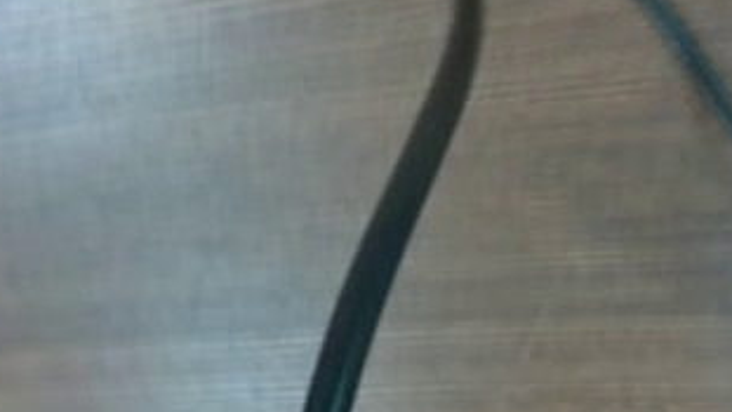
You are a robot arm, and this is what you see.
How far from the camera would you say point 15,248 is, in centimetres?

About 21.1 centimetres from the camera.

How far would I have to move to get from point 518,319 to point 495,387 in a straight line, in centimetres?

My estimate is 2.1 centimetres.

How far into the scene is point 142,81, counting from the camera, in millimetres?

I'd say 187 millimetres.

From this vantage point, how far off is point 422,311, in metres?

That's 0.195 metres.

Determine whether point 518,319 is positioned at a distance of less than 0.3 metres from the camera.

Yes

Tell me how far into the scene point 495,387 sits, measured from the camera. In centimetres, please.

Roughly 19.8 centimetres from the viewpoint.

